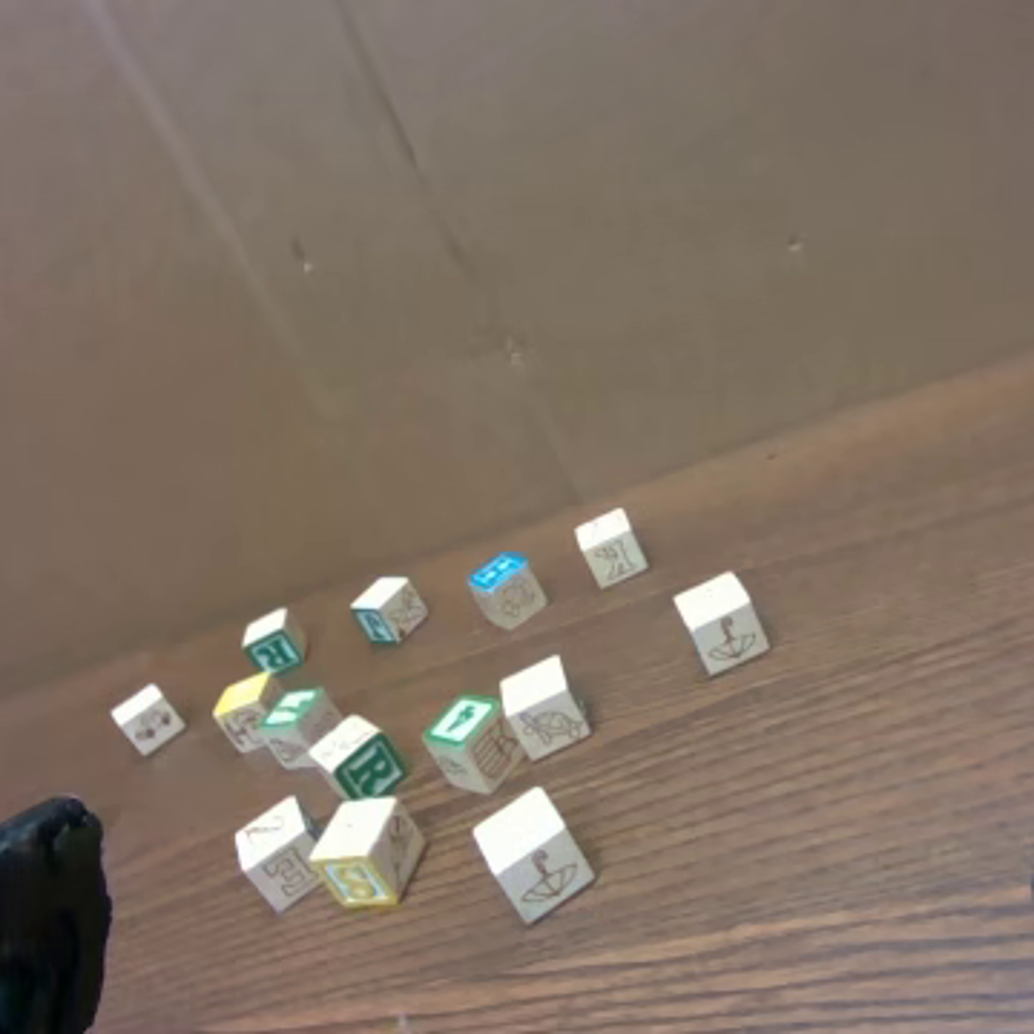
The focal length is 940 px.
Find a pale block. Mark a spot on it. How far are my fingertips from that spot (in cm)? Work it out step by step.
Where the fingertips would meet: pixel (593, 855), depth ≈ 9.5 cm
Pale block: pixel (541, 871), depth ≈ 33.3 cm
Ahead = object depth − fingertip depth = 33.3 − 9.5 = 23.8 cm
Right of the fingertips ≈ -1.9 cm
Down from the fingertips ≈ 9.3 cm
Straight-line distance = √(ahead² + right² + down²) = √(23.8² + (-1.9)² + 9.3²) = 25.6 cm
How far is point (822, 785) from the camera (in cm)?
33.8
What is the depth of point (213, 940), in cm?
40.6
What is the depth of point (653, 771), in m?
0.383
